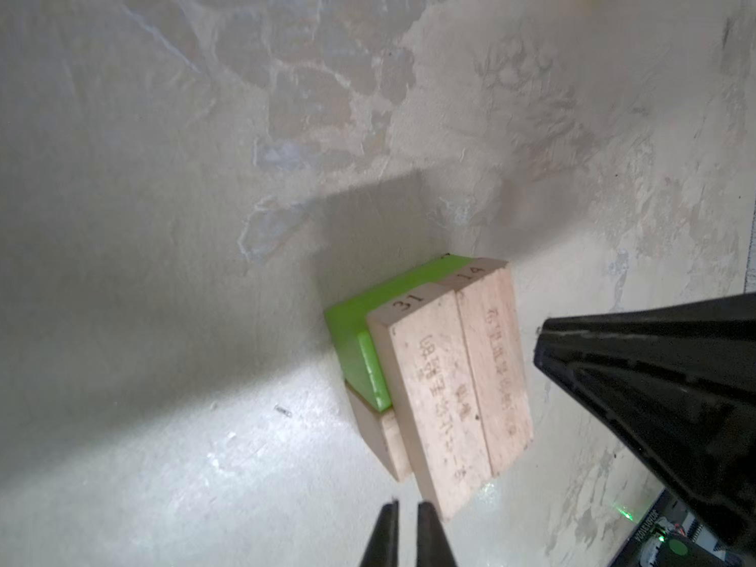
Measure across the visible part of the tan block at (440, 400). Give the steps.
Physical size ~ 2.7 cm
Endpoints: (396, 414), (474, 390)
Size in the image = sqrt((474 - 396)**2 + (414 - 390)**2) = 82 px
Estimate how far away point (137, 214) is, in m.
0.09
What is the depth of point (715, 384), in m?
0.10
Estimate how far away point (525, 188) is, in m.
0.18
